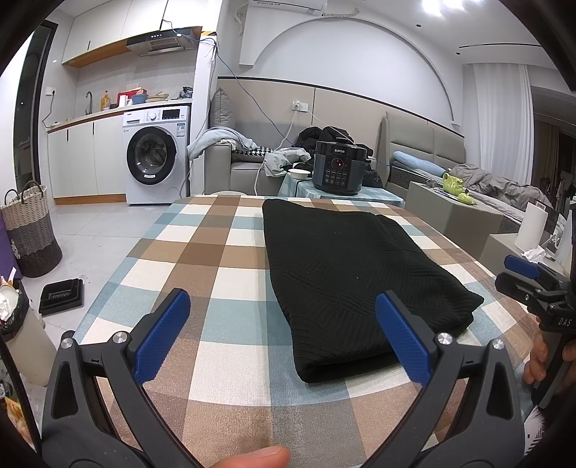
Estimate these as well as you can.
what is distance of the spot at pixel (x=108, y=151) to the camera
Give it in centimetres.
146.5
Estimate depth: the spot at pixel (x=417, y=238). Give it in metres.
0.440
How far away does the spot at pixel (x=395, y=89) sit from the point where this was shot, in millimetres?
2261
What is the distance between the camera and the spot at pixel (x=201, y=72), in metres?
1.397
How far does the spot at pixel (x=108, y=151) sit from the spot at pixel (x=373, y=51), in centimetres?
321.5
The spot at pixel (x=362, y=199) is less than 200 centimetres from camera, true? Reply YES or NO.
YES.
